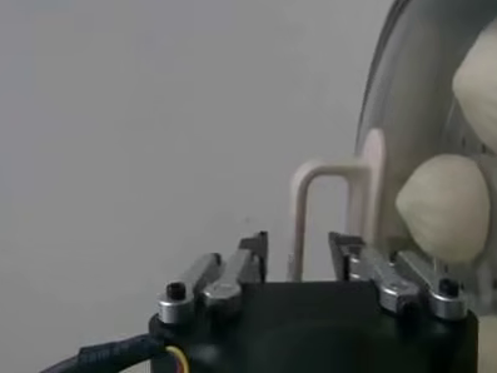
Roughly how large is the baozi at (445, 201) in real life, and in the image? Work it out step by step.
Actual span ~ 7.1 cm
Edges: (423, 162), (475, 255)
Span in the image = sqrt((475 - 423)**2 + (255 - 162)**2) = 107 px
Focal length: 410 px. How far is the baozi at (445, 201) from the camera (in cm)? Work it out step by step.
Depth = focal length * actual span / span in the image = 410 * 7.1 / 107 = 27.2 cm
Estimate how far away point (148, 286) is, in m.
0.545
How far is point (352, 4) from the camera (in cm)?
50.2
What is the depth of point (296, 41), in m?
0.507
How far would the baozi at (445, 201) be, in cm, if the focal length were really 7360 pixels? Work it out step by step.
Depth = focal length * actual span / span in the image = 7360 * 7.1 / 107 = 488.4 cm
